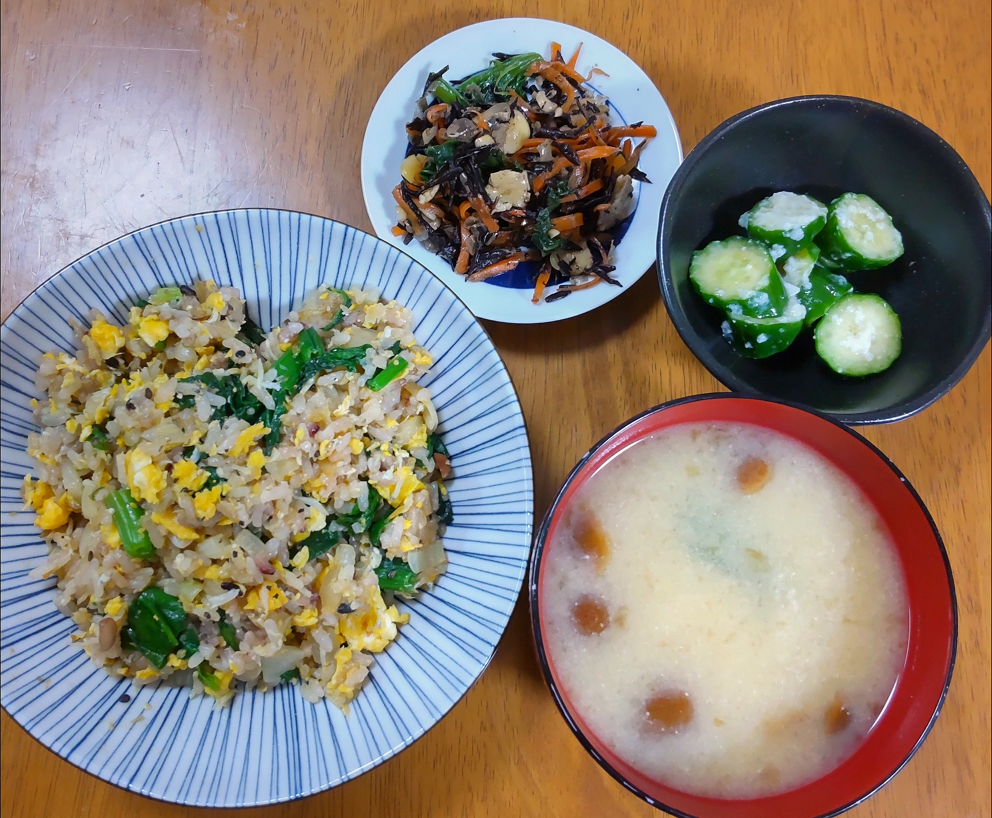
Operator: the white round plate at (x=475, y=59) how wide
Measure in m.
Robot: Maybe 0.114 metres.
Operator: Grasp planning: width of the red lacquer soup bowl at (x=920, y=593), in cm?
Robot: About 12.8 centimetres.
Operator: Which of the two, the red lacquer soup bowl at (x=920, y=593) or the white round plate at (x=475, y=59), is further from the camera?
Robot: The white round plate sits farther back.
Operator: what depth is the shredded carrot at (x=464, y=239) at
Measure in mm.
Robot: That's 306 millimetres.
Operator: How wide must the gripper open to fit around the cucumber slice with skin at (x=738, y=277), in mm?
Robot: Something like 26 millimetres.
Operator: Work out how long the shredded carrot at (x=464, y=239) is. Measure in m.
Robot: Somewhere around 0.026 metres.
